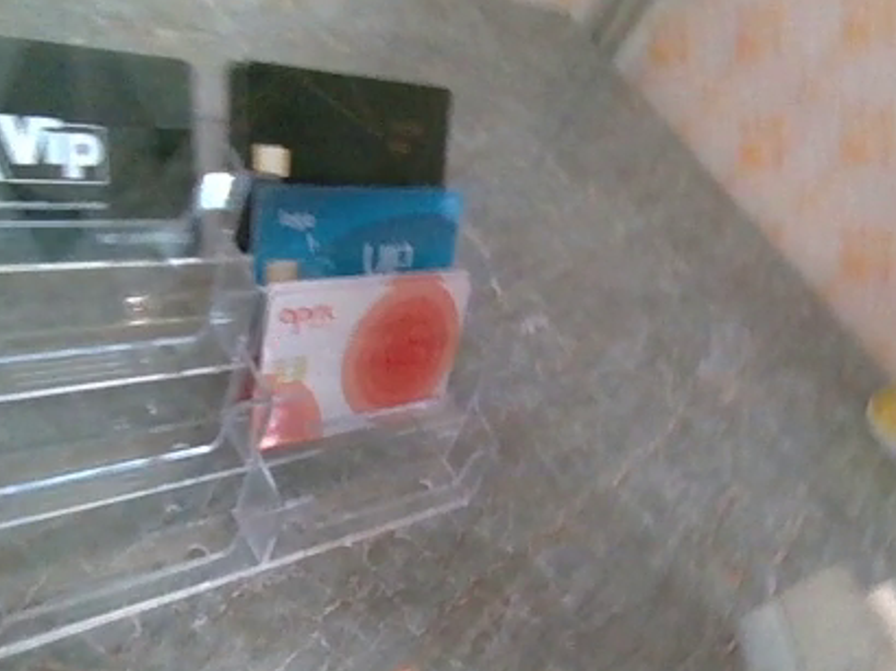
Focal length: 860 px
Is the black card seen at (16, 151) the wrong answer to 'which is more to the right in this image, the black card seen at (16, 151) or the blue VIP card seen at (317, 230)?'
Yes
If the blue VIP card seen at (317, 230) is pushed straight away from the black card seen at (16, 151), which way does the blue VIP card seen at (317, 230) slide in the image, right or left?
Right
